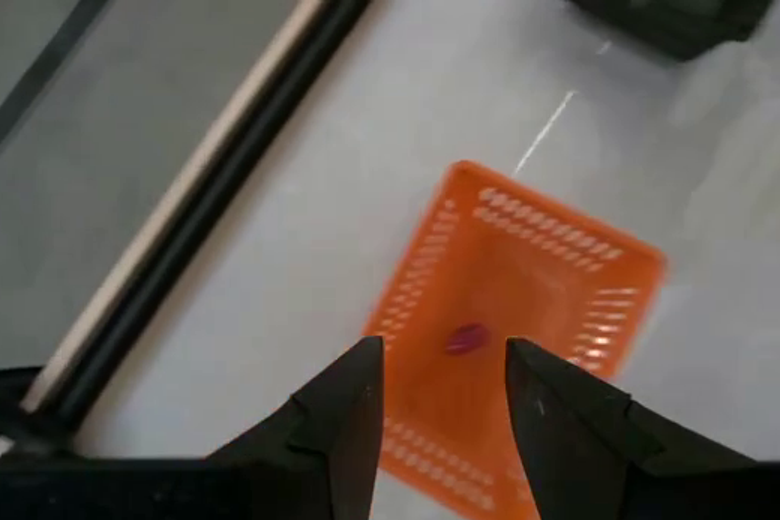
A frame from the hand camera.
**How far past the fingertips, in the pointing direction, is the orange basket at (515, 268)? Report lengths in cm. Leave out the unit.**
17.4

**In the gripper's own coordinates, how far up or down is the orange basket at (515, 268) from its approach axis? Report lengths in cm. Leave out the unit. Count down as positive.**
3.9

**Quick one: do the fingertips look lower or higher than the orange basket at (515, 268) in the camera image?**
lower

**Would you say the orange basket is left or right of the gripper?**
right

